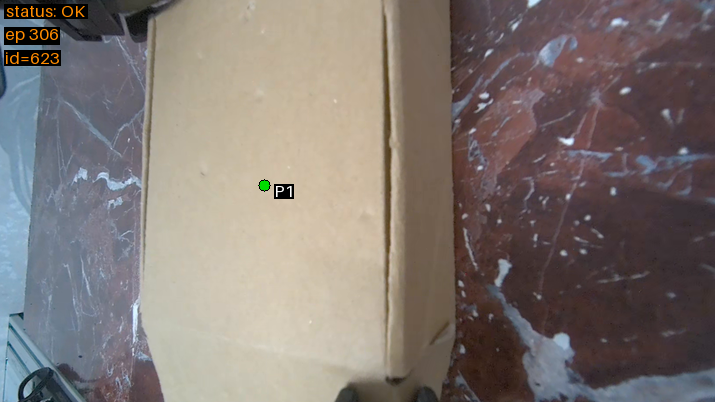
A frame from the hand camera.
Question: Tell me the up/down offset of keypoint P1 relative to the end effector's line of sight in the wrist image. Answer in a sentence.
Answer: Offset is 5.3 cm up.

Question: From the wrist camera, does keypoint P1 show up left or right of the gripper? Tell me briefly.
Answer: My answer: left.

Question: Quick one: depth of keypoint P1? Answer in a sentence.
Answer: It's 10.9 cm away.

